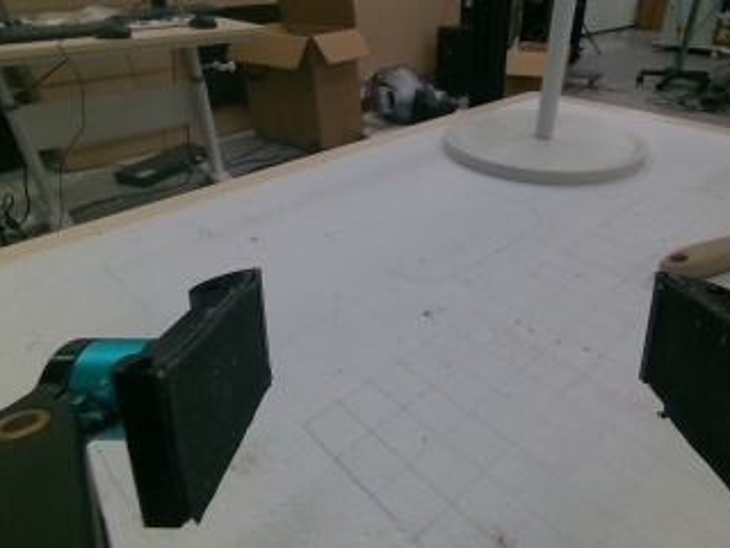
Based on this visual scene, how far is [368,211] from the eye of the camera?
41.1 cm

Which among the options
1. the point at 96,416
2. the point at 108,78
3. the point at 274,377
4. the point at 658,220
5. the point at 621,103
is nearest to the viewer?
the point at 96,416

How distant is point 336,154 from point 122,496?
15.30 inches

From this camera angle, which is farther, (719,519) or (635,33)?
(635,33)

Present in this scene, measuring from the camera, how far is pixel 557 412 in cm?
22.3

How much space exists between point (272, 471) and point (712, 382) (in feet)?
0.577

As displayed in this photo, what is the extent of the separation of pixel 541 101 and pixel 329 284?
1.048 ft

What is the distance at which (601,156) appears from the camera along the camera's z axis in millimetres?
460

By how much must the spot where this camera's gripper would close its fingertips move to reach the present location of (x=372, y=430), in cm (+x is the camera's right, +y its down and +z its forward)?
(-1.5, 6.3, 11.1)

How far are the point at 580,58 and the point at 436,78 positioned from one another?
1505 millimetres

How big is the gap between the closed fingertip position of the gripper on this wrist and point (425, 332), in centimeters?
16.8

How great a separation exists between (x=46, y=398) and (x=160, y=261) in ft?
1.017

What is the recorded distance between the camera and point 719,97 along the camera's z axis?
9.145 feet

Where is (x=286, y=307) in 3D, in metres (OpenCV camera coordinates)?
(-0.047, 0.020, 0.306)

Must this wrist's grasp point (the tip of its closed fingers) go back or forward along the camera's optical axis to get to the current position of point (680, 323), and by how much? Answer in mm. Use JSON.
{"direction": "back", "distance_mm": 27}

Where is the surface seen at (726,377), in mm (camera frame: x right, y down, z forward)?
(57, 16, 73)

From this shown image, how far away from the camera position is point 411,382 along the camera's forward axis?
0.807 feet

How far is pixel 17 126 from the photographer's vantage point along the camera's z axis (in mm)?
1663

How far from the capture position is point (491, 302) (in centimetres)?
29.6

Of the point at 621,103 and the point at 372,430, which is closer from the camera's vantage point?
the point at 372,430

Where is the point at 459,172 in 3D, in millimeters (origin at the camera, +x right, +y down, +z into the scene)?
(91, -97, 470)

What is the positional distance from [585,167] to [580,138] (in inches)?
3.43

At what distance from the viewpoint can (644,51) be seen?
13.504 feet

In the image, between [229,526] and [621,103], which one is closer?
[229,526]

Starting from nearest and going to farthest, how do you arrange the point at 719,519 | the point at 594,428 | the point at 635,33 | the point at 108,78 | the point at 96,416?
the point at 96,416
the point at 719,519
the point at 594,428
the point at 108,78
the point at 635,33

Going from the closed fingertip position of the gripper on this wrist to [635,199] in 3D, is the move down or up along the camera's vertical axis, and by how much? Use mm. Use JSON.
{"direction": "up", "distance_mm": 71}

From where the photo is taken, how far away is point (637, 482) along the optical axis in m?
0.190
